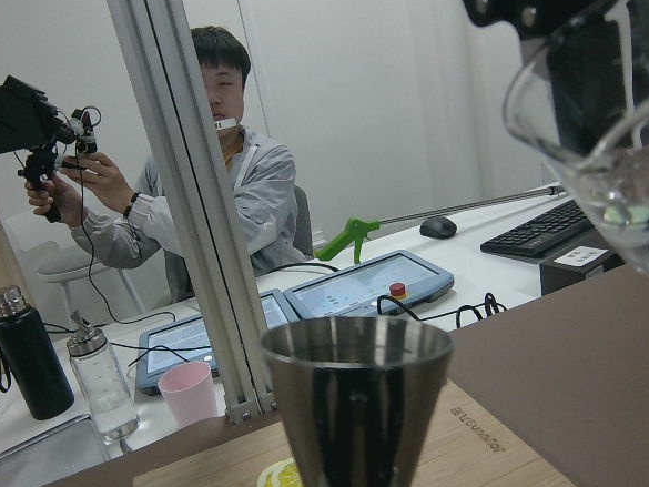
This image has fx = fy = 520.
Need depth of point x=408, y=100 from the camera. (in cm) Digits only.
268
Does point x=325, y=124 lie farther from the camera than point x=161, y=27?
yes
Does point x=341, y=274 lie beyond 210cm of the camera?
no
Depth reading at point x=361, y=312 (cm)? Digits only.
93
